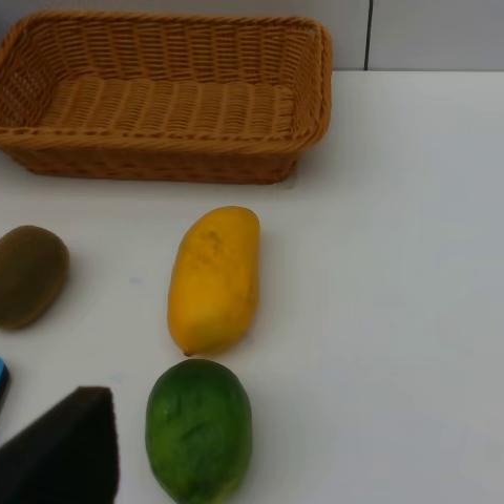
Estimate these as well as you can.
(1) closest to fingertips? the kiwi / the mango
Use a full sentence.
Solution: Of the kiwi and the mango, the one the claw is nearest to is the mango.
